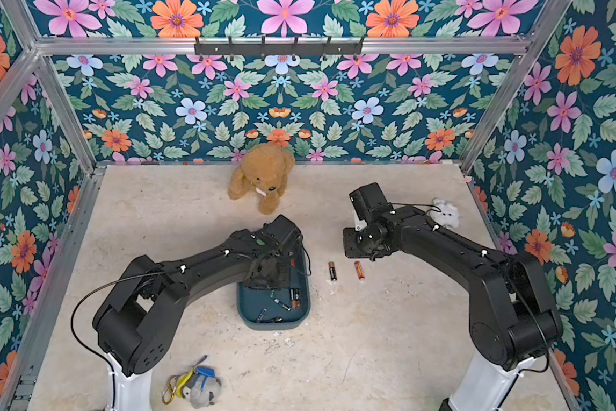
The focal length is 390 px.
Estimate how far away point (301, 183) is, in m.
1.190
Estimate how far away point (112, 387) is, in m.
0.577
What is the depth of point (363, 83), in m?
1.063
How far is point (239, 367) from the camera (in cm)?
85.2
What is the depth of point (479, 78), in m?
1.046
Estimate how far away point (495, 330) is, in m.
0.492
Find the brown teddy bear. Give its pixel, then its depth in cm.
(263, 172), 97.8 cm
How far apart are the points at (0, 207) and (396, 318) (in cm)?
93.4
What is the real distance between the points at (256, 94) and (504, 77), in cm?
65.1
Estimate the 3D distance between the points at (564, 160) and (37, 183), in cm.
126.0
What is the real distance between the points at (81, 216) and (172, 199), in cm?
26.7
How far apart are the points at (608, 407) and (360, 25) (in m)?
0.946
